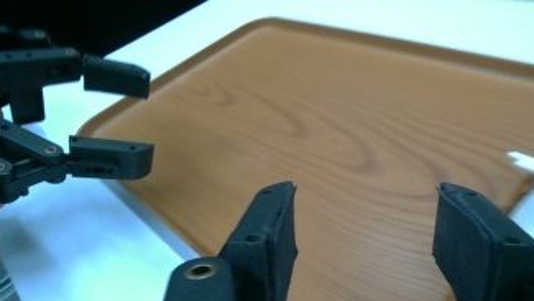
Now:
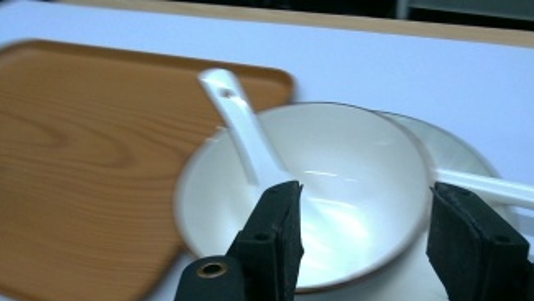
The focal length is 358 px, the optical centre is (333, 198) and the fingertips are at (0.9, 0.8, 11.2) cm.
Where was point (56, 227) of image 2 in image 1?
[304, 236]
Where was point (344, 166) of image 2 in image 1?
out of view
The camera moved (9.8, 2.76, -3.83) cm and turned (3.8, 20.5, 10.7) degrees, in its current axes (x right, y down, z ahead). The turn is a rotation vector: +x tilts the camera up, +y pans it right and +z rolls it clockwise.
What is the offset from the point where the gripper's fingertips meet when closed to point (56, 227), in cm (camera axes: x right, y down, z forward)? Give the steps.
Same point in image 1: (304, 236)
Lens distortion: small
With the camera's turn undone = (304, 236) rotated by (-3.8, -20.5, -10.7) degrees = (176, 283)
Disparity in x = 176 - 56 = 120 px
Pixels from centre = 176 - 333 = -157 px
Depth = (focal length * move right - pixels from centre * move ahead) / disparity = (358 * 9.8 - (-157) * (-3.83)) / 120 = (3508.4 - 601.31) / 120 = 2907.09 / 120 = 24.2 cm
Right of the camera ~ -19.0 cm
Down from the camera ~ 2.0 cm
Offset = (right, down, depth) - fingertips = (-19.0, 2.0, 24.2) - (0.9, 0.8, 11.2) = (-19.9, 1.2, 13.0) cm
Is that point where the fingertips would close? no
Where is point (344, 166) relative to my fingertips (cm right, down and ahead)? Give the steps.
Same point in image 1: out of view, so can't triangulate
Estimated depth ~ 21.0 cm
Right of the camera = (x - centre x) * depth / focal length = (344 - 333) * 21.0 / 358 = 0.6 cm
Down from the camera = (y - centre y) * depth / focal length = (166 - 198) * 21.0 / 358 = -1.9 cm
Offset = (right, down, depth) - fingertips = (0.6, -1.9, 21.0) - (0.9, 0.8, 11.2) = (-0.3, -2.7, 9.8) cm
Is that point where the fingertips would close? no
